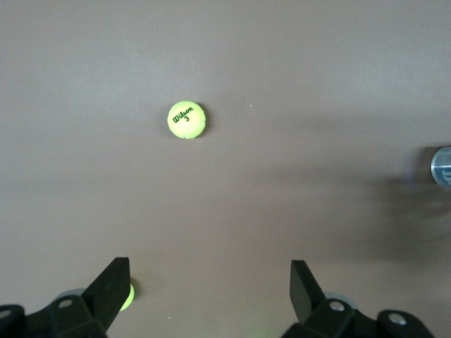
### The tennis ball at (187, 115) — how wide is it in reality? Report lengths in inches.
2.7 in.

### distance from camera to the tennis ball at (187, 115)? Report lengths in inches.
18.9 in.

